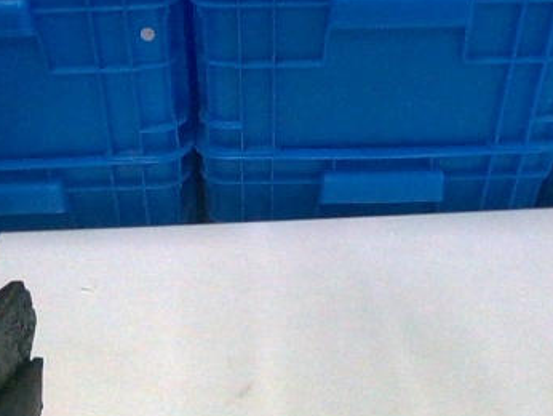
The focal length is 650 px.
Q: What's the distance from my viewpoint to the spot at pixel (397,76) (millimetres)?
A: 504mm, roughly.
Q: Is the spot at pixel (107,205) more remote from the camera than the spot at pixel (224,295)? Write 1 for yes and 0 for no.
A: 1
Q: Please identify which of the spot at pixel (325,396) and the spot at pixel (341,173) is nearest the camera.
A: Closer: the spot at pixel (325,396)
